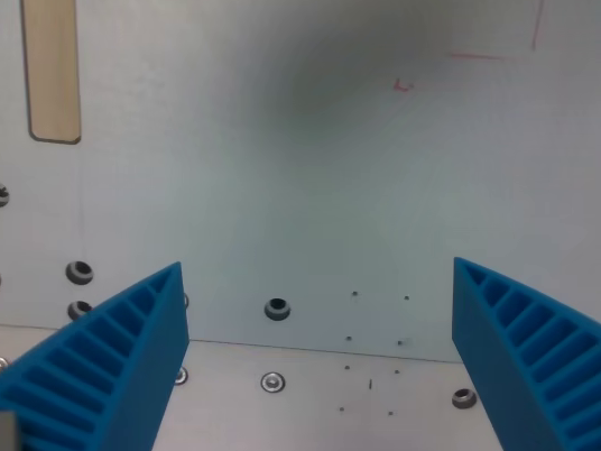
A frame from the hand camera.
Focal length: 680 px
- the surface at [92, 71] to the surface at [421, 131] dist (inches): 8.1
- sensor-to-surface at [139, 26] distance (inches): 15.9
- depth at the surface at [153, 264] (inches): 18.4
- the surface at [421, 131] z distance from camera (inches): 16.8
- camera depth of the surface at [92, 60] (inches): 16.3
